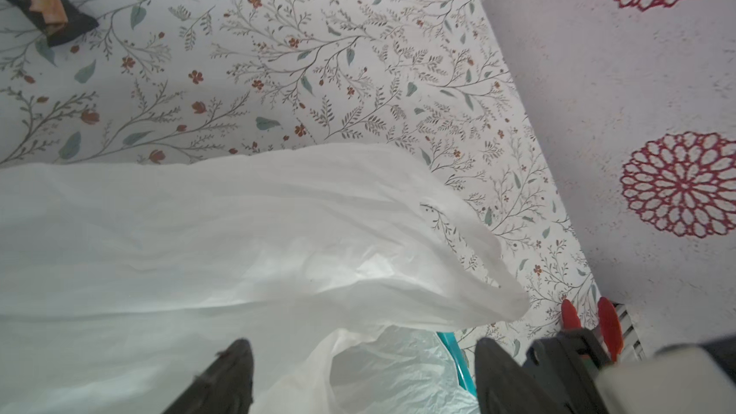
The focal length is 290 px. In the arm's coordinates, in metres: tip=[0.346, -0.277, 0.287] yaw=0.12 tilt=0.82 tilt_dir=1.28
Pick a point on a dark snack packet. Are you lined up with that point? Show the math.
Dark snack packet: at (36, 1)
Going straight down, the gripper lands at: (280, 296)
Gap right in the image ≈ -0.260 m
Gap up in the image ≈ 0.270 m
Image right, in the arm's axes = (cos(yaw), sin(yaw)) = (cos(0.12), sin(0.12)) = (0.993, 0.120)
Image up, in the arm's axes = (-sin(yaw), cos(yaw)) = (-0.120, 0.993)
Move = gap right × image right + gap up × image up = -0.260 × (0.993, 0.120) + 0.270 × (-0.120, 0.993) = (-0.291, 0.237) m
Target = tip + move = (0.346, -0.277) + (-0.291, 0.237) = (0.055, -0.040) m
Distance to move = √((-0.291)² + 0.237²) = 0.375 m
Lined up (within 0.02 m)? 0.375 ≥ 0.02, so no
